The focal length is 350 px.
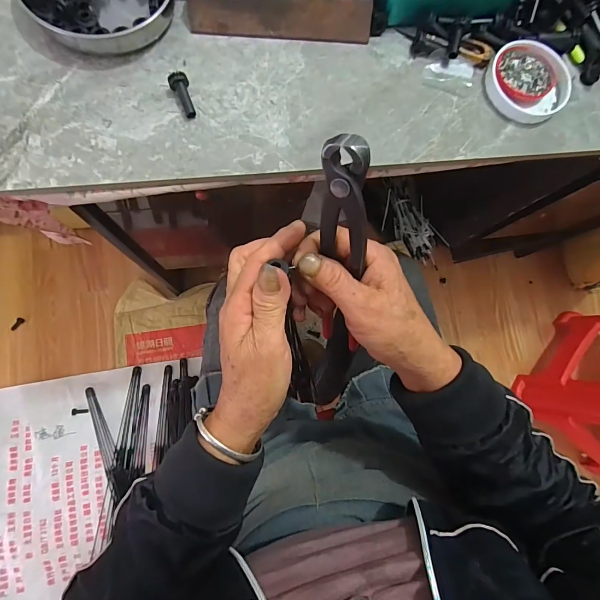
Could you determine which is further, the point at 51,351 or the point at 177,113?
the point at 51,351

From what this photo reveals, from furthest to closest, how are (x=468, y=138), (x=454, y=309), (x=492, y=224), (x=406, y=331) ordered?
(x=454, y=309) > (x=492, y=224) > (x=468, y=138) > (x=406, y=331)

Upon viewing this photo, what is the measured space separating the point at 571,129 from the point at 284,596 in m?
0.522

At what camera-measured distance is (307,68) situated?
363 mm

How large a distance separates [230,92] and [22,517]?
3.962 ft

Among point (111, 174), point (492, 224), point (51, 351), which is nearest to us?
point (111, 174)

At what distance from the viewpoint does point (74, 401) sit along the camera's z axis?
99.7 centimetres

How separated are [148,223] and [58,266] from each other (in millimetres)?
299

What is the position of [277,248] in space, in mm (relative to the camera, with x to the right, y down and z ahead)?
(-16, -37, 251)

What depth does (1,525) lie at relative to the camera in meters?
0.938

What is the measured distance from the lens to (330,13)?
35.5cm

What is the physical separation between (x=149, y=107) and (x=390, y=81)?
0.250 m

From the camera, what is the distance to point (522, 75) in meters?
0.389

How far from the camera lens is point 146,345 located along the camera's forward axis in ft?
3.438

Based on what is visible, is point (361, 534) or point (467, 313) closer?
point (361, 534)

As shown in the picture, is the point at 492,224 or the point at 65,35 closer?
the point at 65,35

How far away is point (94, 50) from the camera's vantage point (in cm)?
32.7

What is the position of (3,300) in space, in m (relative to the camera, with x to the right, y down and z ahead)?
(-0.884, 0.002, 1.039)

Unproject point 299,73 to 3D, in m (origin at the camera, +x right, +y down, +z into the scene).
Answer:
(0.000, -0.234, 0.361)

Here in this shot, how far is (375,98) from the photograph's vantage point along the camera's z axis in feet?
1.203

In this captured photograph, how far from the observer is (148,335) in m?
1.057

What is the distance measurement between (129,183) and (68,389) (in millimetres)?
920

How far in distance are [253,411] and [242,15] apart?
1.239 ft
